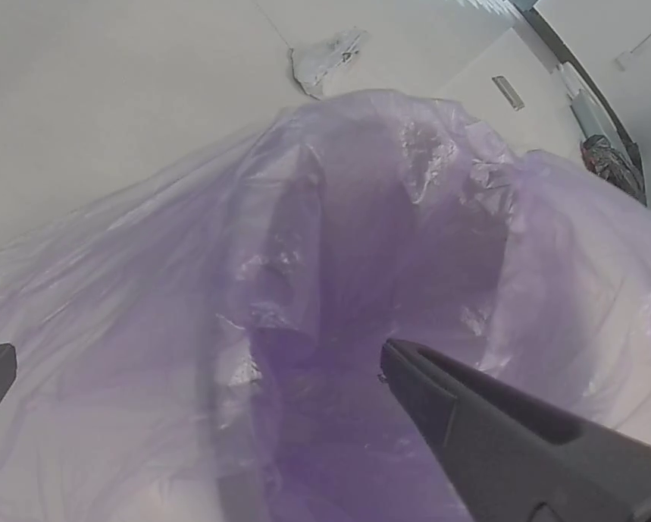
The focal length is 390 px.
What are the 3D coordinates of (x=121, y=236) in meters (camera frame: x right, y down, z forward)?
(-0.171, -0.016, 0.306)

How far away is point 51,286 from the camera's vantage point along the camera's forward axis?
0.258 m

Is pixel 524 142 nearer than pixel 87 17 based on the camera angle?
No

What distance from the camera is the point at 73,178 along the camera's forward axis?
293 mm

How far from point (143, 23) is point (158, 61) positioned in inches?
2.81

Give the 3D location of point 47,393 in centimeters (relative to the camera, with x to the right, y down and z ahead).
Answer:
(-18.8, 10.8, 23.8)

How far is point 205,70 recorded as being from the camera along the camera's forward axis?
17.00 inches

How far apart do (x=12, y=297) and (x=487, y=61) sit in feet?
4.230

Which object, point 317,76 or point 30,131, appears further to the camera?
point 317,76

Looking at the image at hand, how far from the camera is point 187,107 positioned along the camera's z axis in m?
0.398

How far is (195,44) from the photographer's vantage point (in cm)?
43.8

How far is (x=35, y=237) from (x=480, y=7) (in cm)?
175.2

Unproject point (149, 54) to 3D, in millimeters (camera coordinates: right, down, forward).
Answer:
(-199, -242, 388)

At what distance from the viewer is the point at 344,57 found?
0.505 metres

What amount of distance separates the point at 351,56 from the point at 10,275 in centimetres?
49.1

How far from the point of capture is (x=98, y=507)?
0.240 meters

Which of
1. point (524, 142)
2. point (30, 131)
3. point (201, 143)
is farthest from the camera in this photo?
point (524, 142)

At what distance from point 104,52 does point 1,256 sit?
0.265m

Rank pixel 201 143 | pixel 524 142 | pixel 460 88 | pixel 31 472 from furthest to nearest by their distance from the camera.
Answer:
pixel 524 142
pixel 460 88
pixel 201 143
pixel 31 472

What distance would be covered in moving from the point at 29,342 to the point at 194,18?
18.11 inches

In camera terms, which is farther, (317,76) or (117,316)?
(317,76)

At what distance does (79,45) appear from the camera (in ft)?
1.086

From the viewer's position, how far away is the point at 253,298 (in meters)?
0.095
